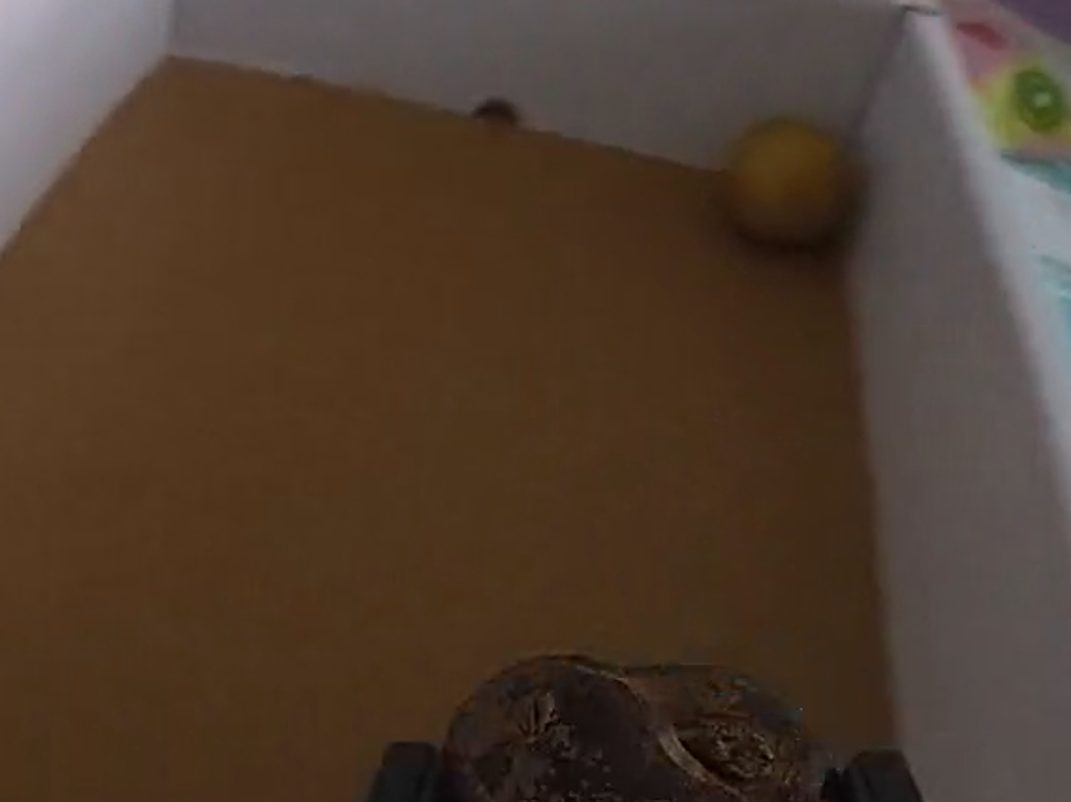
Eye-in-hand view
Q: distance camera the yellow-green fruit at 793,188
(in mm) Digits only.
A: 409
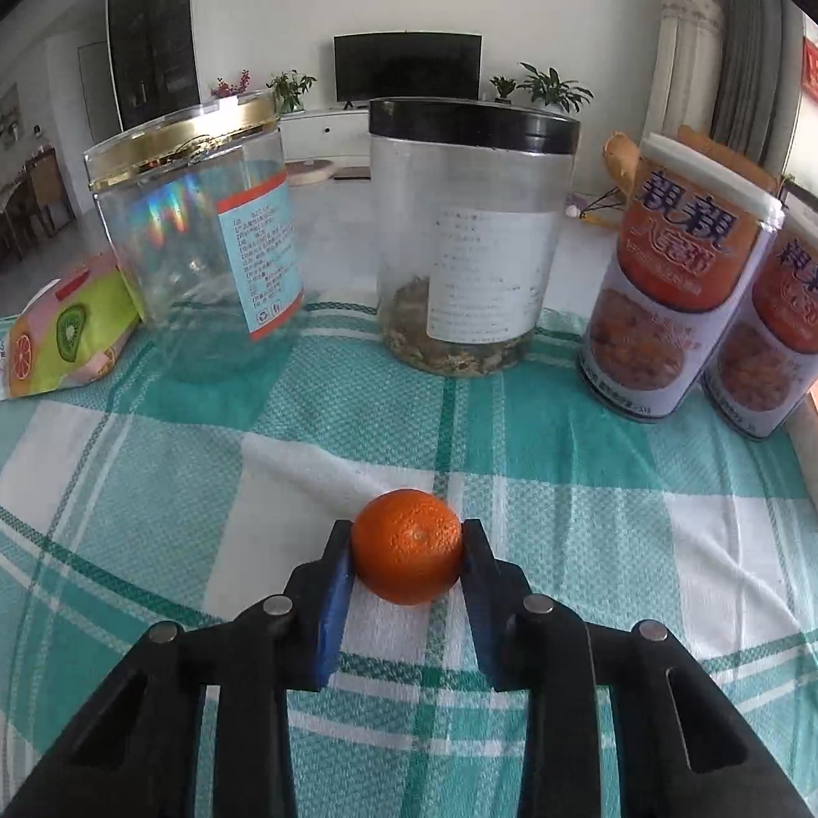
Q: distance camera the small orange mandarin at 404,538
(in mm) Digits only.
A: 102
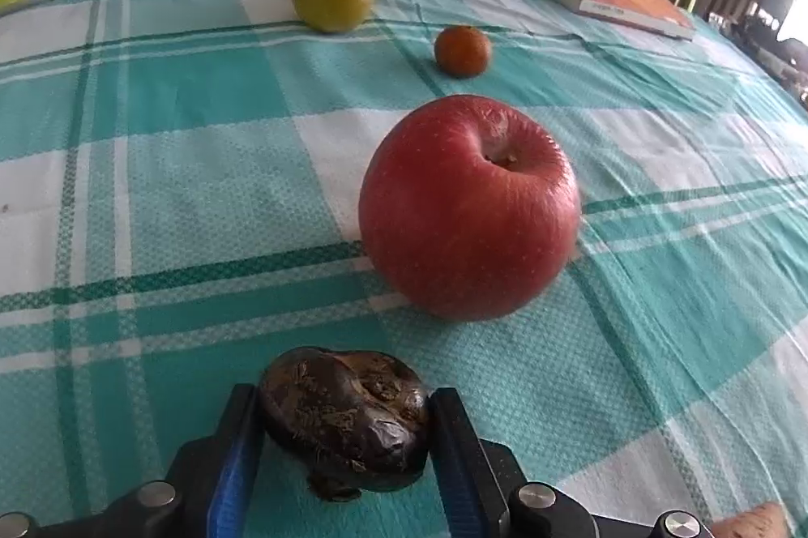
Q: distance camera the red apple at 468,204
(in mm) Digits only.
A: 121
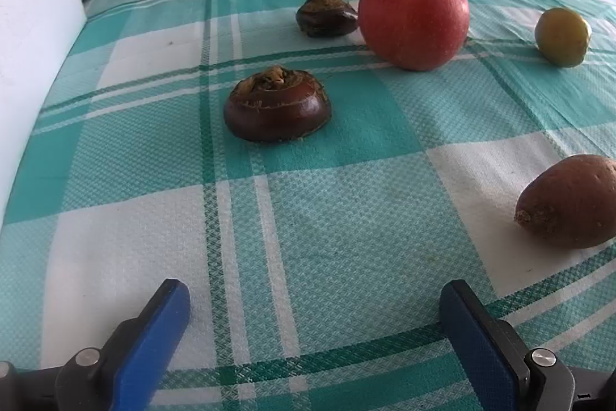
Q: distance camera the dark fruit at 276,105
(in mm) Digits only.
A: 143
